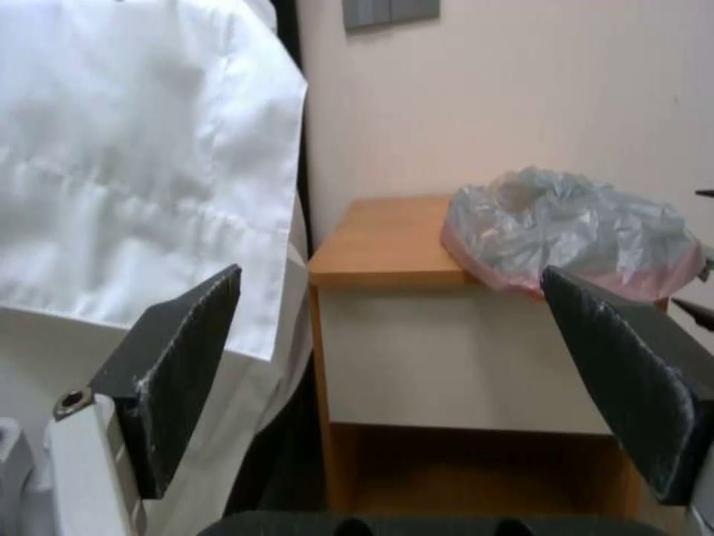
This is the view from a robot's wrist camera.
1. i need the depth for pixel (442, 412)
44.0 centimetres.
2. the depth at pixel (345, 249)?
47.4 centimetres.
3. depth of the bag at (572, 227)
30.8 centimetres.
4. depth check: pixel (608, 85) beyond the table at (387, 239)?
Yep.
5. Distance of pixel (454, 372) from the lens?
42.3 centimetres.
